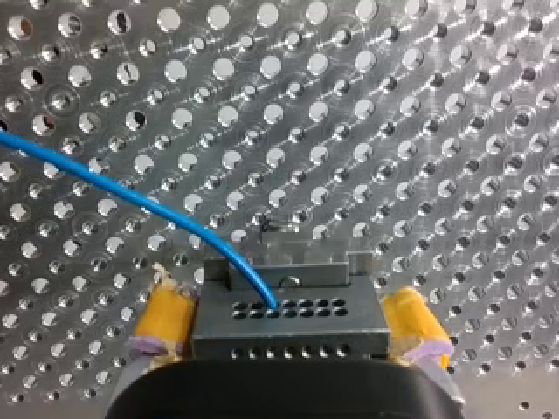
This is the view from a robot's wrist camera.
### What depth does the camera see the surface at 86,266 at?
25.9 centimeters.

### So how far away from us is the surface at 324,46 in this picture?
22.2 centimeters.

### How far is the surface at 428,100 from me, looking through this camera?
23.3 centimeters.

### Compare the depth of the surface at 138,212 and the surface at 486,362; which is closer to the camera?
The surface at 138,212.

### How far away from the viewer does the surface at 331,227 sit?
25.6 centimeters.

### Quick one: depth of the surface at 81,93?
22.6 centimeters.

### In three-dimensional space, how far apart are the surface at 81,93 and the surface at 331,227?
12.8 centimeters.

